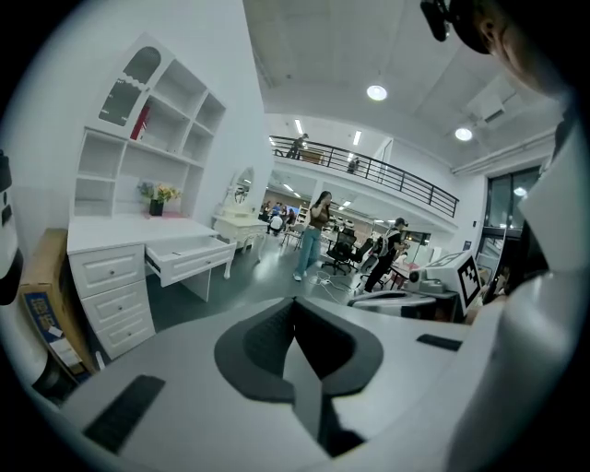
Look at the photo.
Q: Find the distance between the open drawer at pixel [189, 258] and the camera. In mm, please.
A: It's roughly 640 millimeters from the lens.
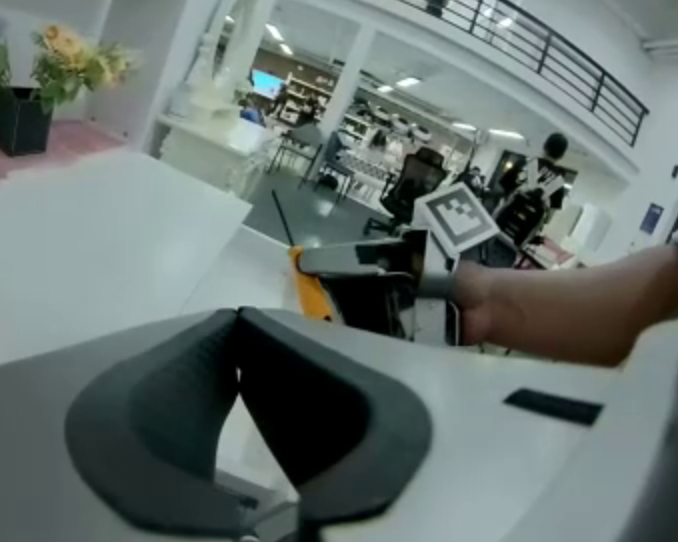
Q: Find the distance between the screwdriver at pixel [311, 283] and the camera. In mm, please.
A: It's roughly 305 millimeters from the lens.
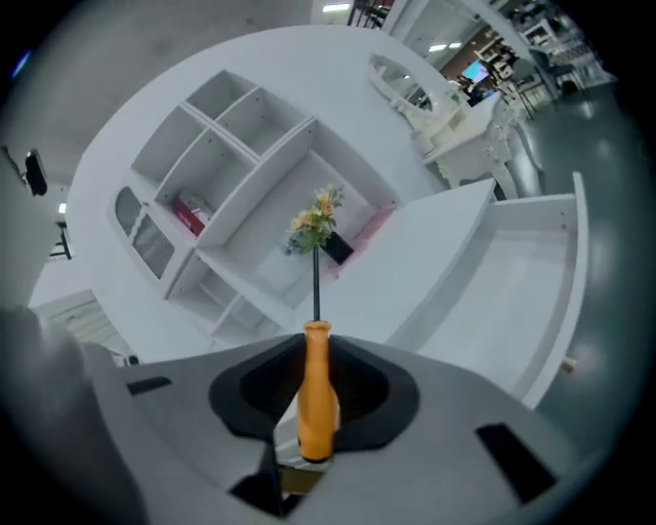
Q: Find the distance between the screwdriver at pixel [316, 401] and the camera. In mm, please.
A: It's roughly 94 millimeters from the lens.
